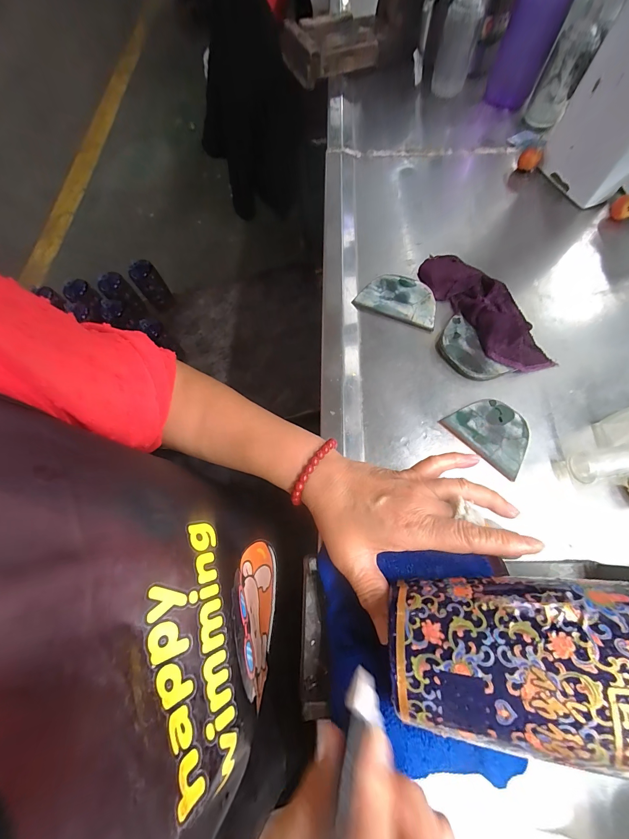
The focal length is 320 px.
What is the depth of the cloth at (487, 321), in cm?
37.2
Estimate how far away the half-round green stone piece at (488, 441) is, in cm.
32.4
